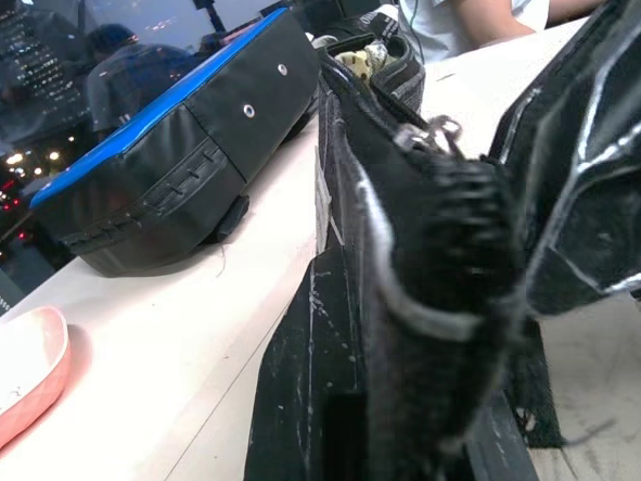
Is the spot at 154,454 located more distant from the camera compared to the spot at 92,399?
No

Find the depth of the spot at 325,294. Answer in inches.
2.6 inches

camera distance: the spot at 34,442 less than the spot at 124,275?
Yes

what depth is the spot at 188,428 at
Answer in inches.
9.3 inches

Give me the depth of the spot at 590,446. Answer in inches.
5.6 inches

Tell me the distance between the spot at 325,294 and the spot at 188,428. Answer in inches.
8.3 inches

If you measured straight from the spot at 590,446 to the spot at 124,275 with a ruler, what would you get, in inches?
17.7 inches

